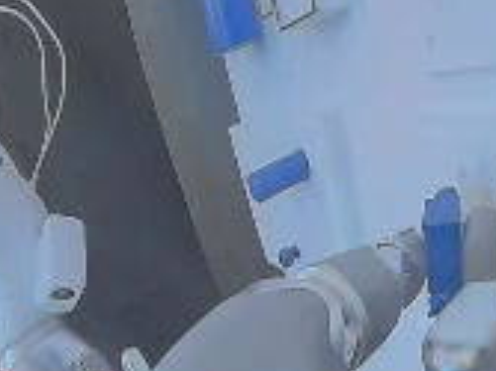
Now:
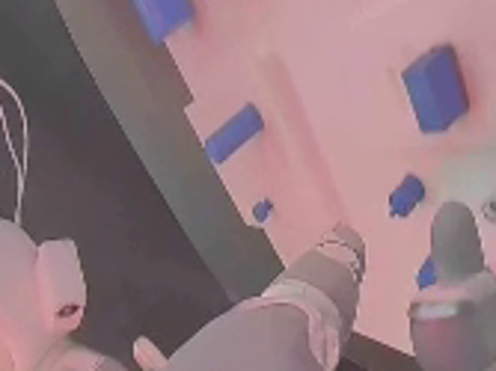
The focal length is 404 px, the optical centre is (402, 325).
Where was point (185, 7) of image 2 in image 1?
[253, 30]
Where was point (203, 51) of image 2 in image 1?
[262, 81]
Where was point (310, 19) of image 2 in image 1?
[385, 92]
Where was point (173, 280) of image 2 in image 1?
[177, 284]
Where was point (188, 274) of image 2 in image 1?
[193, 283]
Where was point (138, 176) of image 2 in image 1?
[164, 171]
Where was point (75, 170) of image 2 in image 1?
[104, 144]
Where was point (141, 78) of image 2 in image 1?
[190, 82]
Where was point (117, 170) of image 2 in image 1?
[145, 159]
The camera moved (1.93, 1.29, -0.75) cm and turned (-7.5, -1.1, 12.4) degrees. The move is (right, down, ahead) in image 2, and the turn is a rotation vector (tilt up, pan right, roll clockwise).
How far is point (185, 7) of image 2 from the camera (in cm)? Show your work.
Match in image 1: (253, 30)
Lens distortion: too large to triangulate
Depth by eye ≈ 21.9 cm
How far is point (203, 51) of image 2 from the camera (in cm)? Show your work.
Match in image 1: (262, 81)
Lens distortion: too large to triangulate
Depth by eye ≈ 25.2 cm
